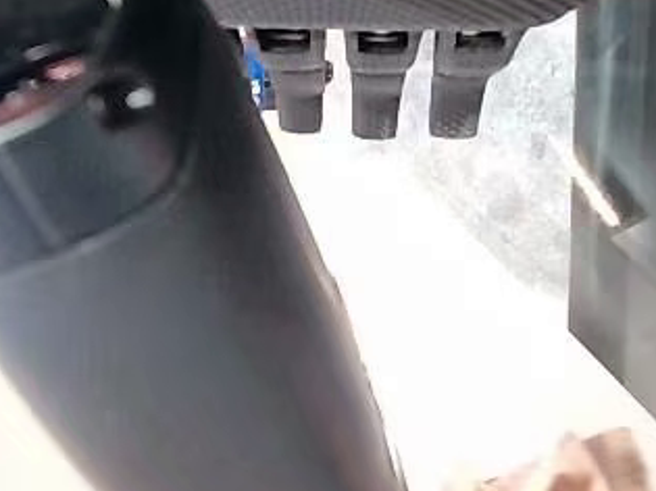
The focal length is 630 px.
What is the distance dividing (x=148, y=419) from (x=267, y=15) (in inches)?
2.14

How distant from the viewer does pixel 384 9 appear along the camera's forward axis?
83 millimetres

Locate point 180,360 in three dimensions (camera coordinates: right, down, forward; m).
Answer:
(-0.016, 0.012, 0.071)

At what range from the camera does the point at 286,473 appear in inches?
3.27

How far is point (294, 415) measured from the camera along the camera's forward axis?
81 mm

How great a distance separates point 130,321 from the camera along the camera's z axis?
2.58 inches

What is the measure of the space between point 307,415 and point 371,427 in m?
0.02

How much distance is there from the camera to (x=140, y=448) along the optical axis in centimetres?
7.5

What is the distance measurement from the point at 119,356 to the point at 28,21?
3.4cm

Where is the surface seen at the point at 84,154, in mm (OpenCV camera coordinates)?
(-22, -8, 55)

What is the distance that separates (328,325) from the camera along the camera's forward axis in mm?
83

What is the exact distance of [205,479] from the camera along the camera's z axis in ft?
0.26

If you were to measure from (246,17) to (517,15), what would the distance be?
37mm

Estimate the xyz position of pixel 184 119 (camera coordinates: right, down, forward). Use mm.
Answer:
(-14, -12, 59)

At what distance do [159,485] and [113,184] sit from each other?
0.132 feet

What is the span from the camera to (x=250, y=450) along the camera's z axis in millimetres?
79

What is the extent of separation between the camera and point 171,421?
74 mm
